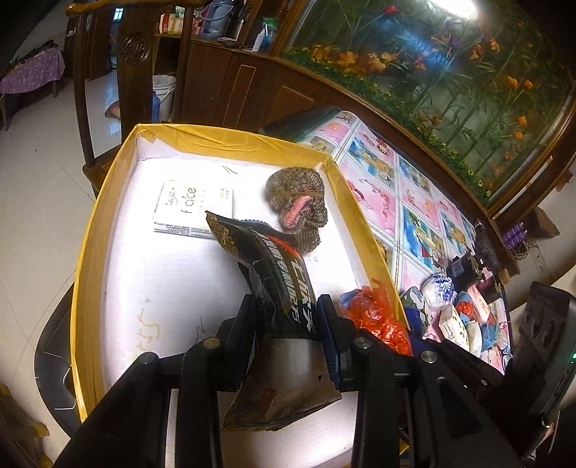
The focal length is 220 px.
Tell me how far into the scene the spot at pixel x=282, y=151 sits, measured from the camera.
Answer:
About 9.7 inches
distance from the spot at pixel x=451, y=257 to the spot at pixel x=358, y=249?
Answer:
About 12.7 inches
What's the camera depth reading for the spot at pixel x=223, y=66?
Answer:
About 39.2 inches
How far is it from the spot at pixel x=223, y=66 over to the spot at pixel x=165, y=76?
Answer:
About 26.9 inches
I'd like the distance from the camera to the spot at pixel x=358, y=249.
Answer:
About 8.8 inches
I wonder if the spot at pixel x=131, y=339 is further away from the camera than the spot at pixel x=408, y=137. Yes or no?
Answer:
No
